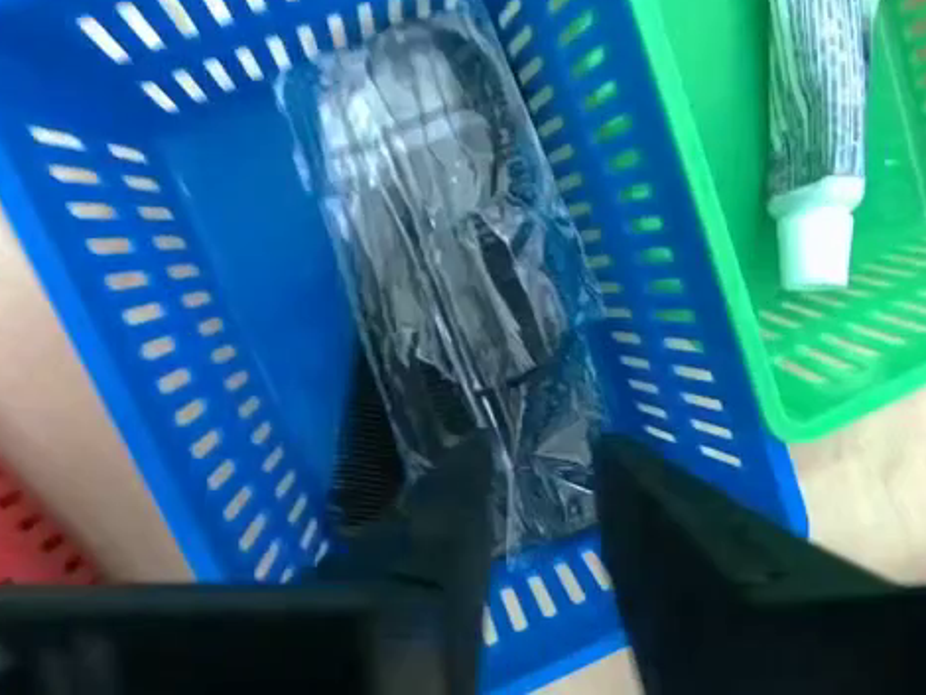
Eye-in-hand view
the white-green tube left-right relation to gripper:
right
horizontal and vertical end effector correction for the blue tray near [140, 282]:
7.7 cm to the left, then 2.3 cm up
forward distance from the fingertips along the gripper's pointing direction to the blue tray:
2.6 cm
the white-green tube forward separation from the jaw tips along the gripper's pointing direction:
7.5 cm
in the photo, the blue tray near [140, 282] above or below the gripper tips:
above
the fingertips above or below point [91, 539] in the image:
above
